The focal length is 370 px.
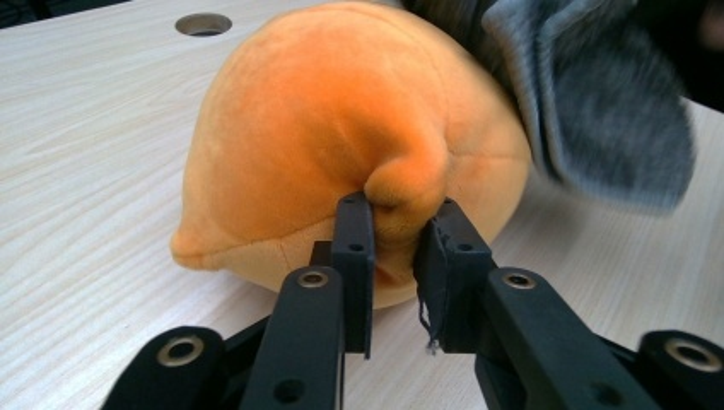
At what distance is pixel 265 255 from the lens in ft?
0.356

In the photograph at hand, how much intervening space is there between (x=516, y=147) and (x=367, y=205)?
0.185 ft

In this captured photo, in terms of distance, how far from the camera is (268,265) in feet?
0.364

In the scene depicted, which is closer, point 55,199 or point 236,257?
point 236,257

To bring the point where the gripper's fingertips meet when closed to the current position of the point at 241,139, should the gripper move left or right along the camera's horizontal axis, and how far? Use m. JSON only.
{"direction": "left", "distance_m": 0.042}

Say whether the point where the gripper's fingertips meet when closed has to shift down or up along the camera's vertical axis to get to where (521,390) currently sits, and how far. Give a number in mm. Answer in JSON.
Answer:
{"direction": "down", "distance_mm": 26}

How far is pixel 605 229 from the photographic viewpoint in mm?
220

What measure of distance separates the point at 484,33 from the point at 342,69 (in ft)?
0.229

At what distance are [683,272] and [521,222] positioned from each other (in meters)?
0.090

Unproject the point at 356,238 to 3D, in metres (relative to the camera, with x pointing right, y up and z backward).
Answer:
(-0.001, -0.007, -0.079)

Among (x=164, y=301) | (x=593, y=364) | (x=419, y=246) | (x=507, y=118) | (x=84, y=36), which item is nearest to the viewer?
(x=593, y=364)

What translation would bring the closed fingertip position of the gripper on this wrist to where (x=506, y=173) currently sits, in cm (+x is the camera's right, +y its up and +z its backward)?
(3.4, 1.6, -0.1)

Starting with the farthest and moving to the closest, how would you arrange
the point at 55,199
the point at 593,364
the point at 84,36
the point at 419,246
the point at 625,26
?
the point at 84,36
the point at 55,199
the point at 625,26
the point at 419,246
the point at 593,364

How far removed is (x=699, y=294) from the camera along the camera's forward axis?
195 mm

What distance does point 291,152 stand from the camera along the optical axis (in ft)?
0.311

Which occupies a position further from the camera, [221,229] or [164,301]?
[164,301]

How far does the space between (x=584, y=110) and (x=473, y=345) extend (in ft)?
0.385

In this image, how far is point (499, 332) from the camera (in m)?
0.063

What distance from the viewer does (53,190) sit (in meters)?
0.198

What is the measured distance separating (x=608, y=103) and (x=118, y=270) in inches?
8.89

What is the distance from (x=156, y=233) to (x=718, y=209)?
0.343 meters

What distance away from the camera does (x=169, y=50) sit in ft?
0.996

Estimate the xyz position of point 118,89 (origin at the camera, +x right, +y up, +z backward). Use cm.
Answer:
(-17.3, 8.2, -26.2)

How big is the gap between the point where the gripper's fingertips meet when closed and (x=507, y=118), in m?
0.049

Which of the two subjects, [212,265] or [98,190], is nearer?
[212,265]

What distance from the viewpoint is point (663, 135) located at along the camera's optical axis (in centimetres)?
14.7

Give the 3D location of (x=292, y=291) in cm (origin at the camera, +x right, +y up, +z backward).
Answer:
(-1.2, -1.6, -6.6)
